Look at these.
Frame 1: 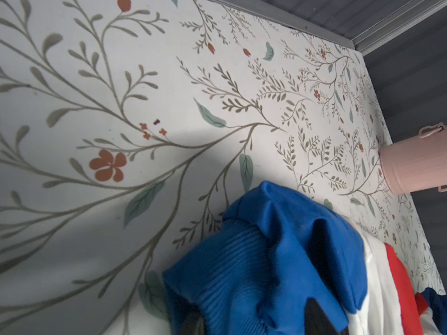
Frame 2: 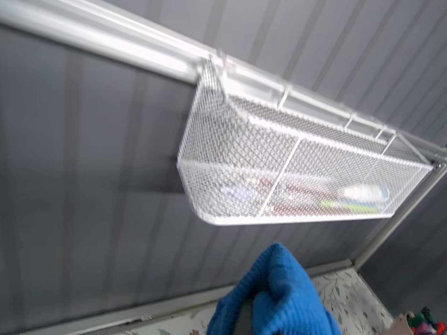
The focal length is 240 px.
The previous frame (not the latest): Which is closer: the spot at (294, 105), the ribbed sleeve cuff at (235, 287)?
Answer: ribbed sleeve cuff at (235, 287)
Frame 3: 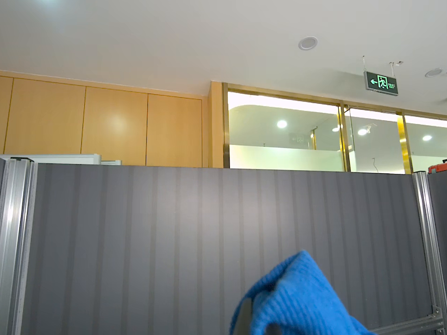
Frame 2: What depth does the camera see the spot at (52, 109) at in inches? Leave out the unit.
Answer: 10.1
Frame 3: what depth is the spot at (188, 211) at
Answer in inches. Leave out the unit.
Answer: 23.8
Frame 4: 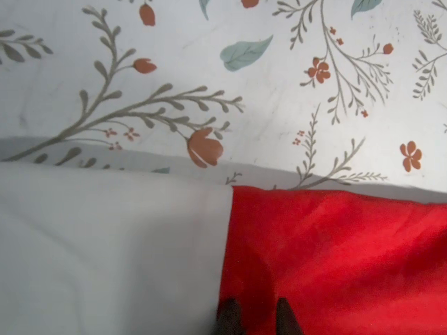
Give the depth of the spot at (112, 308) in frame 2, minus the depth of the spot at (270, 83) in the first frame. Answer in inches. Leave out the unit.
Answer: 10.2
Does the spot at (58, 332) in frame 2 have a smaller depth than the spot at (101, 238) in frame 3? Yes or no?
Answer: Yes.
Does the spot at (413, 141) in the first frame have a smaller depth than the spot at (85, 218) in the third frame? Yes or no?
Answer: Yes.
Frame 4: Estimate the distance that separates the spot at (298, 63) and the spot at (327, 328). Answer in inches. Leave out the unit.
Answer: 4.8
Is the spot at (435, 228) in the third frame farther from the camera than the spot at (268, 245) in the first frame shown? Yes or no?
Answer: Yes.
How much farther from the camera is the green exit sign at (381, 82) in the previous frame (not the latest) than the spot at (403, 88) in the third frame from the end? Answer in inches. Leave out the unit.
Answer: 53.5
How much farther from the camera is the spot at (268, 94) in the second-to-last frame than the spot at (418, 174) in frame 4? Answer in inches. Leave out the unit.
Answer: 76.4
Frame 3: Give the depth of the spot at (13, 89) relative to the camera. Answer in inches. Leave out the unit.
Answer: 69.8
